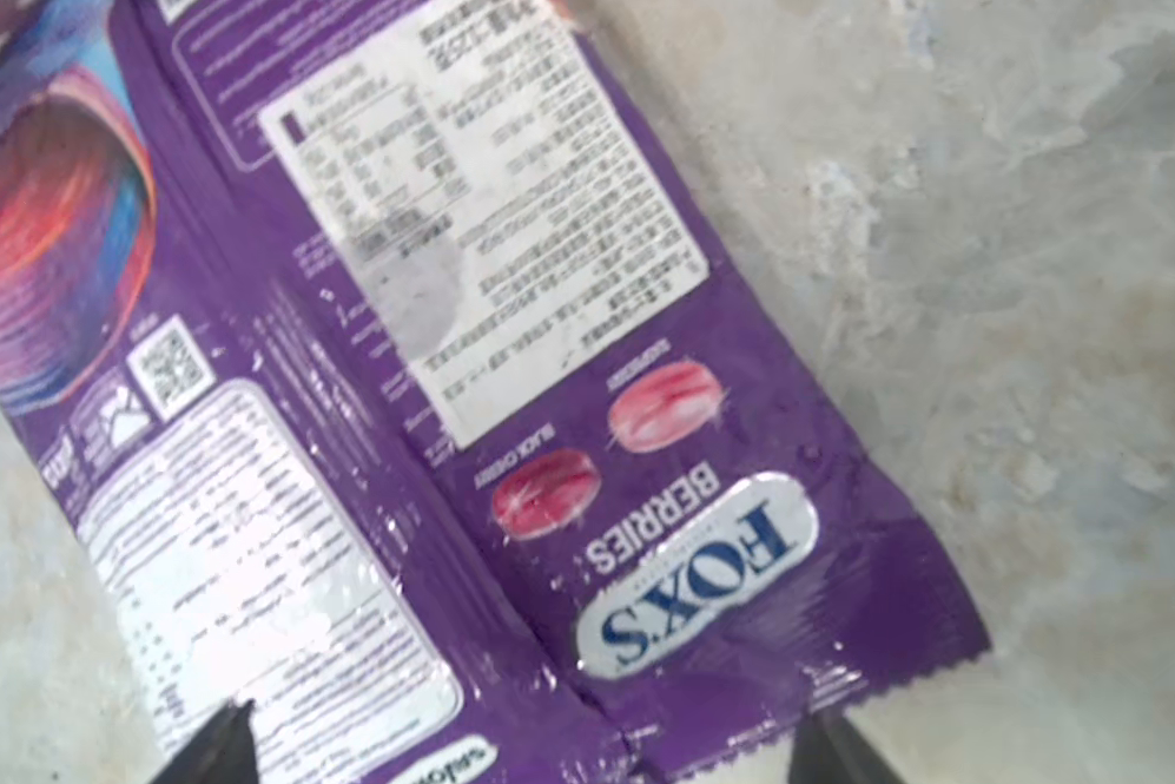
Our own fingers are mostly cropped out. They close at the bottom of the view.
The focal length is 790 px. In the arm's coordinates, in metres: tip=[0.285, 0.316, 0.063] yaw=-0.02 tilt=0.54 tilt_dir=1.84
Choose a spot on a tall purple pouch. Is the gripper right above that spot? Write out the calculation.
Tall purple pouch: pixel (473, 495)
Where the gripper would land: (580, 644)
Error right in the picture ≈ -0.017 m
Error up in the picture ≈ 0.023 m
Picture right, in the arm's axes = (cos(yaw), sin(yaw)) = (cos(-0.02), sin(-0.02)) = (1.000, -0.020)
Picture up, in the arm's axes = (-sin(yaw), cos(yaw)) = (0.020, 1.000)
Move = error right * picture right + error up * picture up = -0.017 * (1.000, -0.020) + 0.023 * (0.020, 1.000) = (-0.017, 0.023) m
Goal = tip + move = (0.285, 0.316) + (-0.017, 0.023) = (0.268, 0.339) m
Length of the move = sqrt((-0.017)^2 + 0.023^2) = 0.029 m
Lined up (within 0.02 m)? 0.029 >= 0.02, so no
